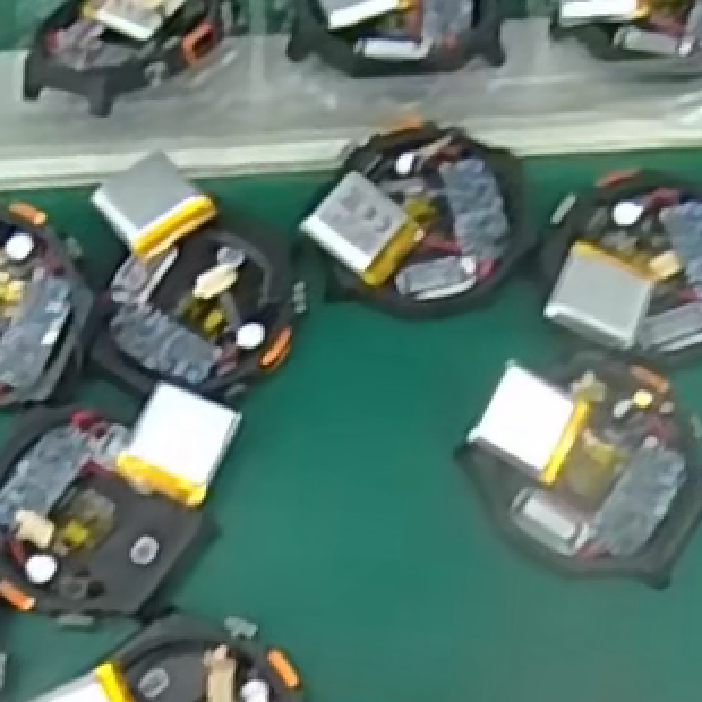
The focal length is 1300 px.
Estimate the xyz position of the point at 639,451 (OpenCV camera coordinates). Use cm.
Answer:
(6.6, 2.3, 29.5)

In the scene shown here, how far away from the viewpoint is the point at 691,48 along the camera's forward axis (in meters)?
0.327

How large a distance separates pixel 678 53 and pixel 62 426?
176 millimetres

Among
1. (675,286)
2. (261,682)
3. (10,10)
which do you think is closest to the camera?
(261,682)

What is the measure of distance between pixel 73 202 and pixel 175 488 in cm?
7.4

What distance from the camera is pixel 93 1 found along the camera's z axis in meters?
0.333

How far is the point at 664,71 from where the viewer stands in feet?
1.077

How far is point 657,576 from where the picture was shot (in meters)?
0.286

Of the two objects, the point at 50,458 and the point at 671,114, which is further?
the point at 671,114

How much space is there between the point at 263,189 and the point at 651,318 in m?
0.098

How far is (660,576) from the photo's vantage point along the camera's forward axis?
28.6cm

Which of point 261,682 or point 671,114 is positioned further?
point 671,114

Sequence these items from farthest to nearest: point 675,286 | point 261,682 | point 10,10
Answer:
point 10,10, point 675,286, point 261,682

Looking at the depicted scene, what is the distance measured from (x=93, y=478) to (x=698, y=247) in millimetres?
152

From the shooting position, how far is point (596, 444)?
0.299 metres

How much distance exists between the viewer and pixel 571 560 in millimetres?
286

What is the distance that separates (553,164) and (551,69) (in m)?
0.024

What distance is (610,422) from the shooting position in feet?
0.984

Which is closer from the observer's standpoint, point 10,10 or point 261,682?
point 261,682

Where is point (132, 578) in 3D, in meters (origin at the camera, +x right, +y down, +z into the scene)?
(-0.049, 0.051, 0.290)

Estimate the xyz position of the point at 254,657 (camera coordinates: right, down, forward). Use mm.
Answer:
(-21, 67, 279)

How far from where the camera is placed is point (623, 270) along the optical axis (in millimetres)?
305

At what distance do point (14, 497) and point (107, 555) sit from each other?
2.5cm
